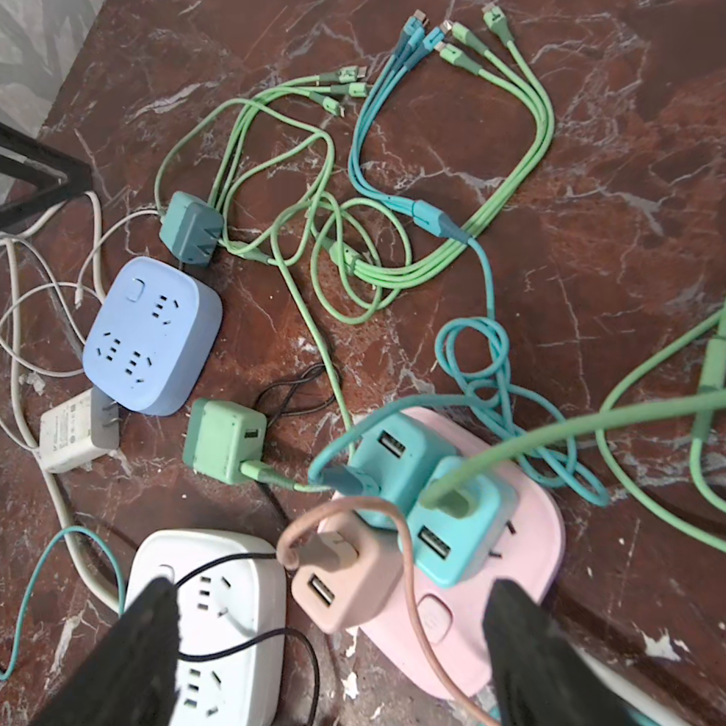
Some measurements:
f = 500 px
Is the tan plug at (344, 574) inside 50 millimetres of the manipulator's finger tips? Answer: No
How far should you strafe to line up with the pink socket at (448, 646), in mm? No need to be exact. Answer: 54 millimetres right
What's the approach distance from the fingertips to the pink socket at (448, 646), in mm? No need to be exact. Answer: About 68 millimetres
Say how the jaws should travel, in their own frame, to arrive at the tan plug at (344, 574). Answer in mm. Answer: 10 millimetres right, 85 millimetres down and 70 millimetres forward
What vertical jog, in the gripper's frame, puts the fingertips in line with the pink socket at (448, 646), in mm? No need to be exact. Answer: 125 millimetres down
